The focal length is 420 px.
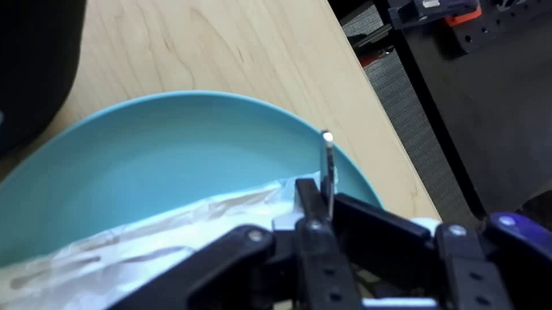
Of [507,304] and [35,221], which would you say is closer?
[507,304]

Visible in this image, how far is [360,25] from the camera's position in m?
0.426

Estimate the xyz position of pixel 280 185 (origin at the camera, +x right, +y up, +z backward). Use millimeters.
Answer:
(3, -19, -263)

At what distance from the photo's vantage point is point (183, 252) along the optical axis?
8.81 inches

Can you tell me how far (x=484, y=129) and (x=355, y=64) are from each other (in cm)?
17.2

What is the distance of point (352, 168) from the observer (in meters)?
0.282

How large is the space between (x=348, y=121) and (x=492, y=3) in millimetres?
227

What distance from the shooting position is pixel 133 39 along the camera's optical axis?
0.236m

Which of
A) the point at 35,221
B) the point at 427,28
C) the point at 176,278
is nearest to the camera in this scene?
the point at 176,278

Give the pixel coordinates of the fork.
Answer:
[328, 163]

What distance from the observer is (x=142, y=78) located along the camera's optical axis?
0.775 ft

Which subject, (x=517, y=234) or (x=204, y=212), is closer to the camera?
(x=517, y=234)

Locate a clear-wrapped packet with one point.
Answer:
(102,274)

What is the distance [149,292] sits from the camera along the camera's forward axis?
9.4cm

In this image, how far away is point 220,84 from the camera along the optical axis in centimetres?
26.0

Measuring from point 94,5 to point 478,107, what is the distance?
344 mm

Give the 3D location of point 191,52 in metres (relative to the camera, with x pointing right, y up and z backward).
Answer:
(-0.052, 0.063, -0.253)

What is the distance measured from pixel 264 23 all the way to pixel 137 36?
0.086 metres

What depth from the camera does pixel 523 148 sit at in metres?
0.434
